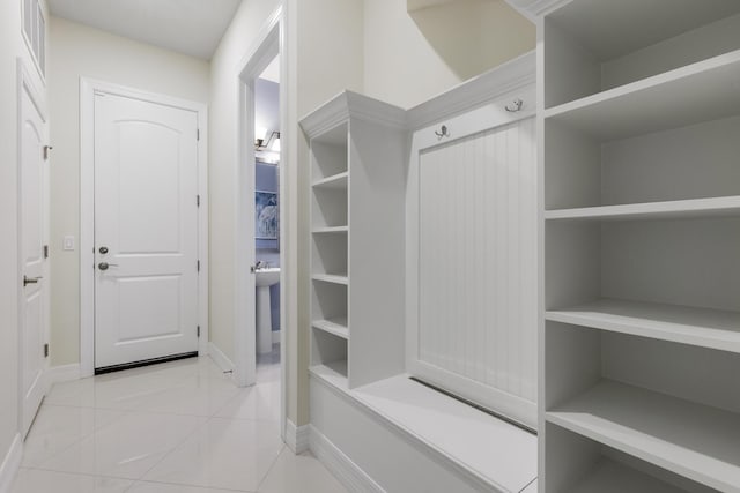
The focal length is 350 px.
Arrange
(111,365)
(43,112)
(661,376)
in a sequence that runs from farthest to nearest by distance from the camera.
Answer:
1. (111,365)
2. (43,112)
3. (661,376)

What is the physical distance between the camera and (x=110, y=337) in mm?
3094

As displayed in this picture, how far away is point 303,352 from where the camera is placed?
6.34 ft

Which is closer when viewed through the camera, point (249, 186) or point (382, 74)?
point (382, 74)

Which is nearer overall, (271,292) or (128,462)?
(128,462)

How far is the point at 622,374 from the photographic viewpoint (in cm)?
106

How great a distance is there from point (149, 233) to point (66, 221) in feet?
1.94

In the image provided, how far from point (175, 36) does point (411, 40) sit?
99.7 inches

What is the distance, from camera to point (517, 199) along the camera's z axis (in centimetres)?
131

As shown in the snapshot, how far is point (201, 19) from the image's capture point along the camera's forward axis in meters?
2.95

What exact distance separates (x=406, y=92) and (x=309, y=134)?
56 cm

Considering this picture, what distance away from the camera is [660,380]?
985 millimetres

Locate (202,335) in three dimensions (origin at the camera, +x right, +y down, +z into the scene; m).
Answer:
(-1.66, 0.88, 3.51)

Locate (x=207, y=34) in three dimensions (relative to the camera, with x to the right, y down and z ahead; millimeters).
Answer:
(-1447, -1895, 3150)

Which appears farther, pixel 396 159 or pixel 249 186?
pixel 249 186

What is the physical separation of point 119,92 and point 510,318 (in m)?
3.66

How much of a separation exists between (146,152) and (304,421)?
2.81 m

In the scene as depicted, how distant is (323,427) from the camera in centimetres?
182

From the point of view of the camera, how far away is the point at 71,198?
2.94m

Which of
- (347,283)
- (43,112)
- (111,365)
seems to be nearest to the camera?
(347,283)

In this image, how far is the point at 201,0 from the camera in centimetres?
275

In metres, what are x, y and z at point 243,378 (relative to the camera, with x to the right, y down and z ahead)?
(-0.99, 1.03, 2.77)

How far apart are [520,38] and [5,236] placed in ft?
7.87
